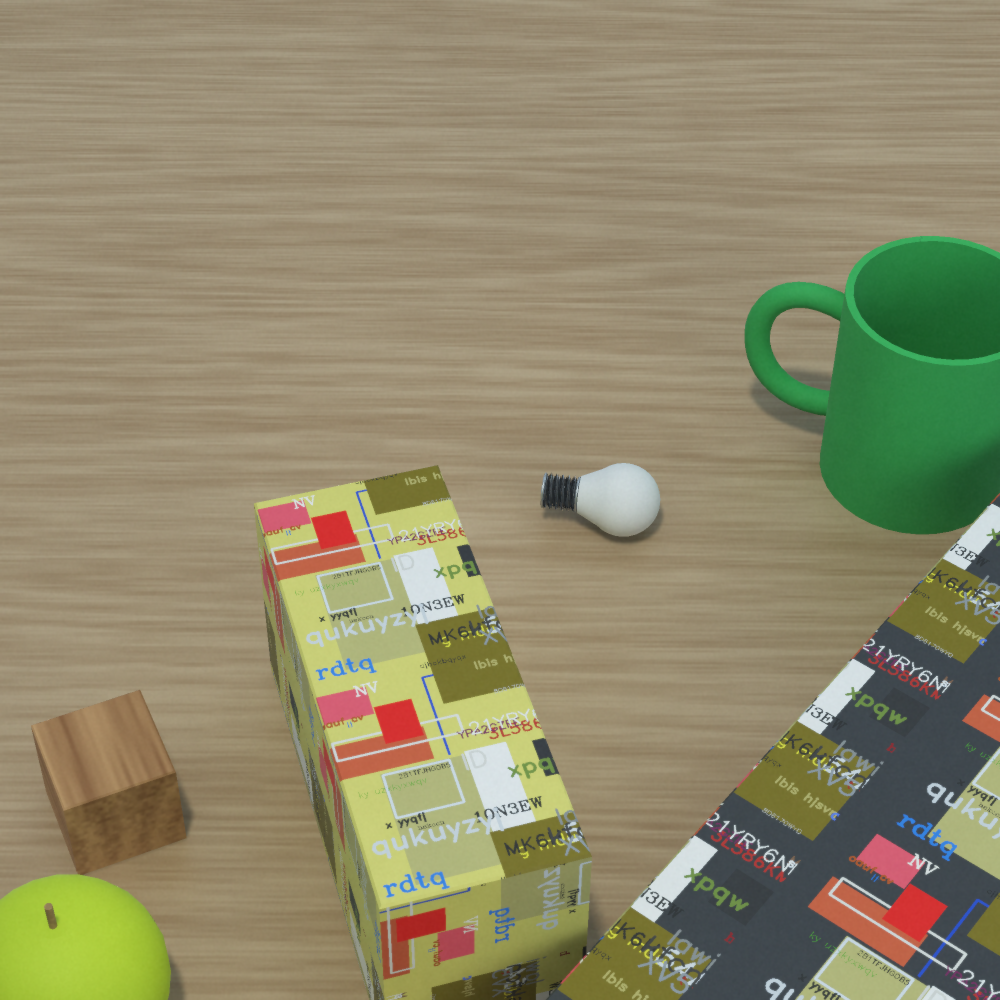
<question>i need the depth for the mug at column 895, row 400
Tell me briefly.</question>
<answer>About 82.0 cm from the camera.</answer>
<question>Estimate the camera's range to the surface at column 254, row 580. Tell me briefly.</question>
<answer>Looks like 84.5 cm.</answer>
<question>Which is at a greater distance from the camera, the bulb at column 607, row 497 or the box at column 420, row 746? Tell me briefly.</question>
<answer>The bulb is deeper.</answer>
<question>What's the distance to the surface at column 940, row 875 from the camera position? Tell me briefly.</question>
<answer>Close to 69.4 cm.</answer>
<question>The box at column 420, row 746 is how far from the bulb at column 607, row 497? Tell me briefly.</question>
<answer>Around 18.9 cm, point to point.</answer>
